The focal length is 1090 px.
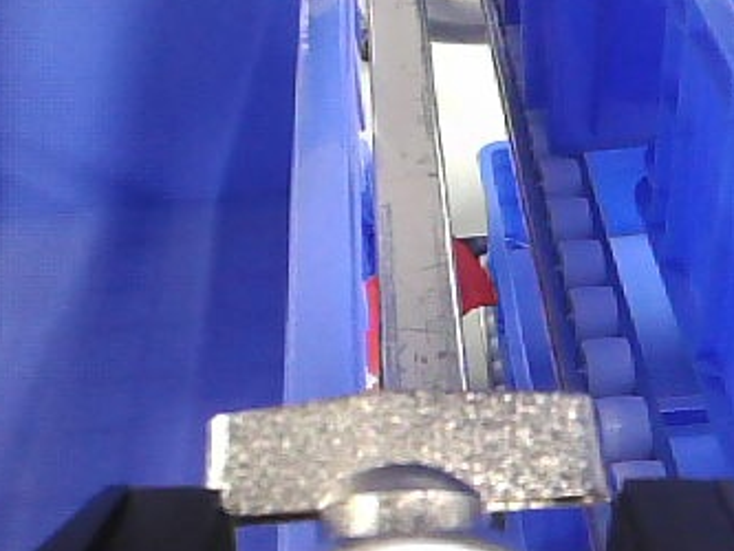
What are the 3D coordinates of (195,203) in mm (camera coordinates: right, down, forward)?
(-91, -38, 577)

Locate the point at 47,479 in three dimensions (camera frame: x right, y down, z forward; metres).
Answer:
(-0.131, 0.084, 0.456)

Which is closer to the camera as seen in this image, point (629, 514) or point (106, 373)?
point (629, 514)

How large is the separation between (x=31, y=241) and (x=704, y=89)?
0.348 metres

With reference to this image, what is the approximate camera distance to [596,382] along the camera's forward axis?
1.557 feet

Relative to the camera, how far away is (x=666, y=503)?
0.101 m

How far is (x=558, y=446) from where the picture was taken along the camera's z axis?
11.3cm

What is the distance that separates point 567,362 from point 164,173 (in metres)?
0.230

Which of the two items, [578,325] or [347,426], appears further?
[578,325]

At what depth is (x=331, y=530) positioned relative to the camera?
10.9 cm

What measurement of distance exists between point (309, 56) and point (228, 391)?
0.546 feet

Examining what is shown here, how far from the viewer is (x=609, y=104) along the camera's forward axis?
57.8cm

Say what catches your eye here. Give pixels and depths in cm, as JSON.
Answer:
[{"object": "deep blue box", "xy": [9, 201], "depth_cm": 58.0}, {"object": "steel rail", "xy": [411, 161], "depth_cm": 59.4}, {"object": "flat silver handle", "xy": [406, 450], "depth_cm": 11.3}]

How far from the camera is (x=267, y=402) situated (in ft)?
1.524

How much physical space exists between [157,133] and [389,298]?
152 mm

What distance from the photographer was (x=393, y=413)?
116mm

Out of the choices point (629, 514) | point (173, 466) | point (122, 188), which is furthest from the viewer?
point (122, 188)

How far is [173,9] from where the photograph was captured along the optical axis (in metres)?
0.504
